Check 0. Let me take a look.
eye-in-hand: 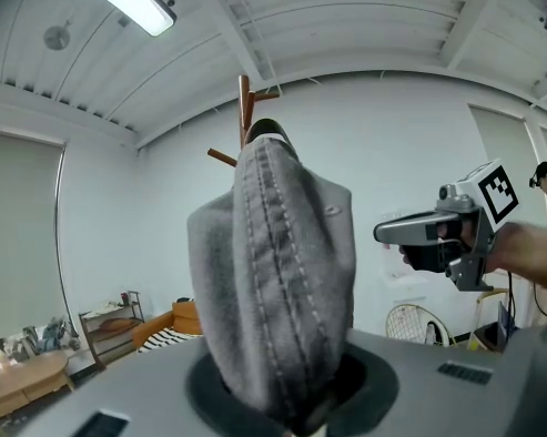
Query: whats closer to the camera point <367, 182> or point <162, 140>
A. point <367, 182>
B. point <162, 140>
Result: A
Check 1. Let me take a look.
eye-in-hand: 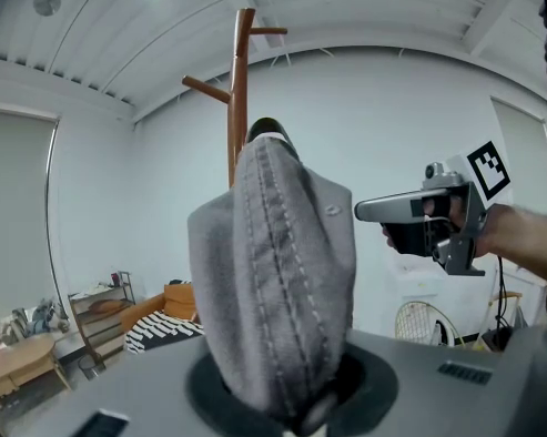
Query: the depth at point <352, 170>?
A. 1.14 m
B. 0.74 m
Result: A
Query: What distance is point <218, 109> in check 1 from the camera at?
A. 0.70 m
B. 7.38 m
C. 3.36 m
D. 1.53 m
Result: D
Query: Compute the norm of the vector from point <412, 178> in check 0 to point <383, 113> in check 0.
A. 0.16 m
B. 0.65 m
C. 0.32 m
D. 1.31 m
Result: B
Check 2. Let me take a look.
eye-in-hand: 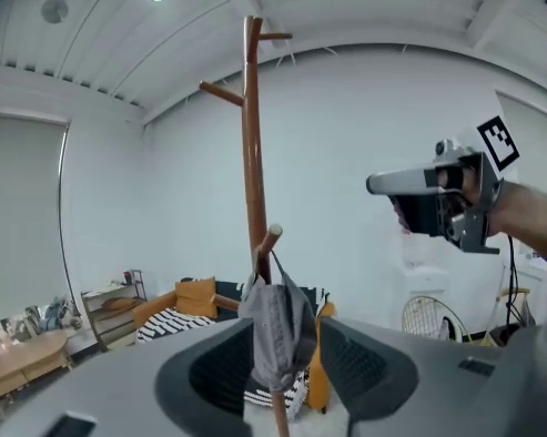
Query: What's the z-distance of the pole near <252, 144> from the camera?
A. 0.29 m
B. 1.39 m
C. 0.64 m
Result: A
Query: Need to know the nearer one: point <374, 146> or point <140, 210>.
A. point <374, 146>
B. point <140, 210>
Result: A
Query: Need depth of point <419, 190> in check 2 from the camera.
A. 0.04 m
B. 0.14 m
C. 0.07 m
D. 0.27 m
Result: B
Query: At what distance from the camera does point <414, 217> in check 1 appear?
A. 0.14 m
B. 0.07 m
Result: A
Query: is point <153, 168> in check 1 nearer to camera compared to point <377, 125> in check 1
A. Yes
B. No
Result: B
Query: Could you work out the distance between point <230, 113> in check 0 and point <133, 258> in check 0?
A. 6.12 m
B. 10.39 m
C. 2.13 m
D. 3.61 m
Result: C
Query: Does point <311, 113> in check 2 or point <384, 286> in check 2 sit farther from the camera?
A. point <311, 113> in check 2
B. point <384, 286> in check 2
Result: A
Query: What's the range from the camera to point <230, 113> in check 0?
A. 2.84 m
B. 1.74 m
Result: B
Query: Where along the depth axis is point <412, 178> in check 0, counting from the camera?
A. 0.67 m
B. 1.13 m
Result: B
